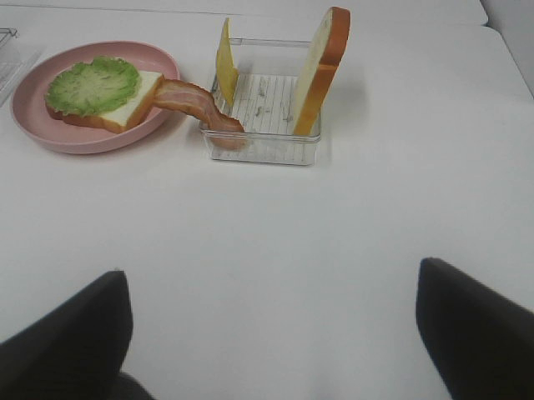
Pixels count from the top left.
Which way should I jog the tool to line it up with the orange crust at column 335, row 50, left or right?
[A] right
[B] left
[A]
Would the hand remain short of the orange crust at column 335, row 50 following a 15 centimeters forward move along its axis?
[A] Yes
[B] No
[A]
